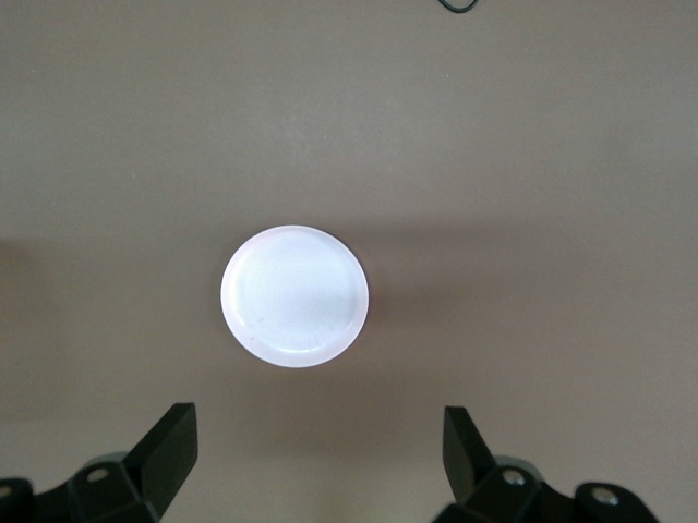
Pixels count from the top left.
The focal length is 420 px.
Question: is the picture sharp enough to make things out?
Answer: yes, pretty clear

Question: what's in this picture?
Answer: a white plate sits on a plain greyish-brown surface, with two black gripper fingers at the bottom and a bit of dark cord at the top edge.

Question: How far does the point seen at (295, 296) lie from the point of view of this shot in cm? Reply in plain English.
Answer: 54.5 centimeters from the camera.

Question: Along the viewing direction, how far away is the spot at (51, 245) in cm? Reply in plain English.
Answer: It's roughly 53.6 centimeters from the lens.

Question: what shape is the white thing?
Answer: it's round.

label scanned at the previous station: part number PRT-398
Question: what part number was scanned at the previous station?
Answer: PRT-398

